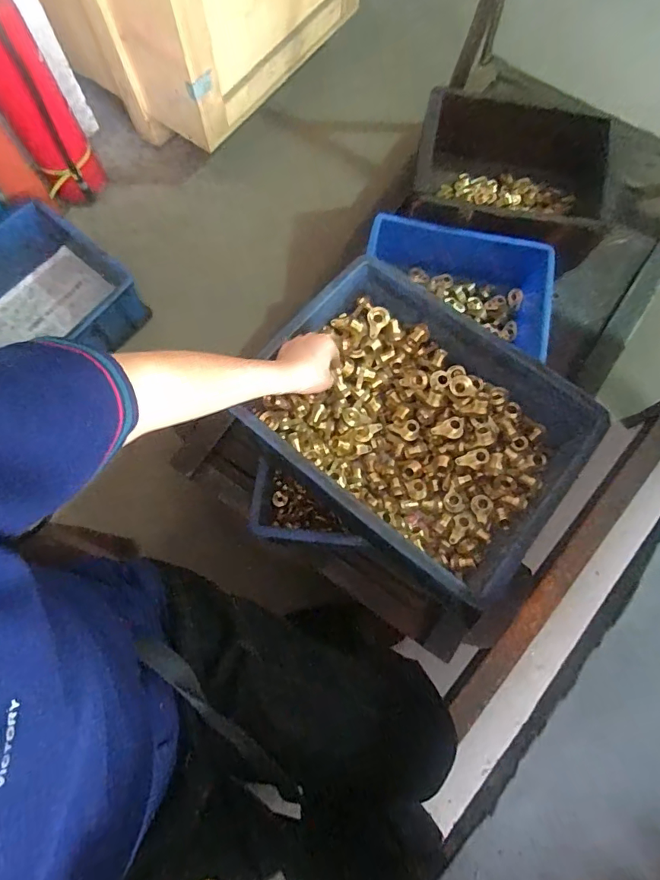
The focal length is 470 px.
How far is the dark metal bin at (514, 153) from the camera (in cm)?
92.5
